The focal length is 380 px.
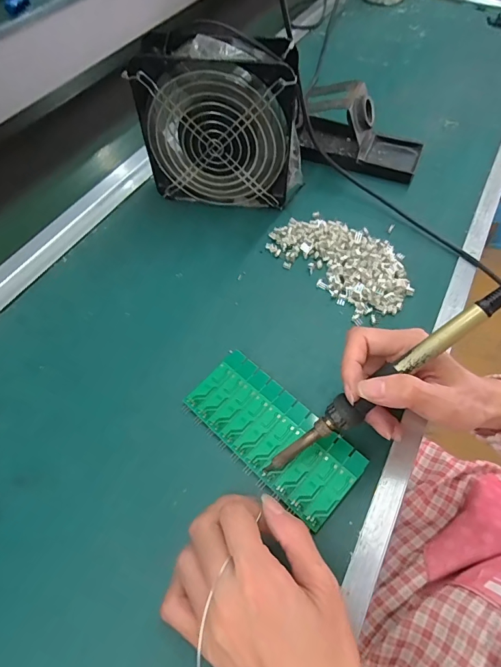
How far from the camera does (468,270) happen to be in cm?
38.9

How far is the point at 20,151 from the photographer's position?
0.55 metres

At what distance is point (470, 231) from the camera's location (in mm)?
413

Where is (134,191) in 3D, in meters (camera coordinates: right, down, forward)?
(-0.135, -0.165, 0.441)

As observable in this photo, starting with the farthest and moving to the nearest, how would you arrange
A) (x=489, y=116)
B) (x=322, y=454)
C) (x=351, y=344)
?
1. (x=489, y=116)
2. (x=322, y=454)
3. (x=351, y=344)

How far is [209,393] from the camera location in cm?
31.3

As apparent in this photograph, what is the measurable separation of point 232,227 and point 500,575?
421 mm

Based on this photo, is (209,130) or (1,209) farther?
(1,209)

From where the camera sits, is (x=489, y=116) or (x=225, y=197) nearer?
(x=225, y=197)

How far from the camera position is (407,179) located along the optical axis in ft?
1.50

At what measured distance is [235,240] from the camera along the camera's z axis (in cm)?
41.6

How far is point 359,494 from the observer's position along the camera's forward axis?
0.897 feet

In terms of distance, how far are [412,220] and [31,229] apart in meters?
0.54

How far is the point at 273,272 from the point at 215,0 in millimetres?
663

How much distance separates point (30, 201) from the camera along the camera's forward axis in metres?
0.58

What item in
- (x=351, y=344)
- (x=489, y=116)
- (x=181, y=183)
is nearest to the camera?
(x=351, y=344)

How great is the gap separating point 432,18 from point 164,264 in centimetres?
75.2

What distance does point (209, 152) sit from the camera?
1.275 feet

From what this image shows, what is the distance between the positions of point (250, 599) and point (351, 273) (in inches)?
11.30

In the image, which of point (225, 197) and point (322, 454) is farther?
point (225, 197)

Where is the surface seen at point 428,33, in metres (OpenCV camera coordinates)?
(0.323, -0.545, 0.690)

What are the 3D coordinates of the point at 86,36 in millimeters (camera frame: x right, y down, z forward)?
(-277, -503, 644)

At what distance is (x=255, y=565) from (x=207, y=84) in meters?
0.37
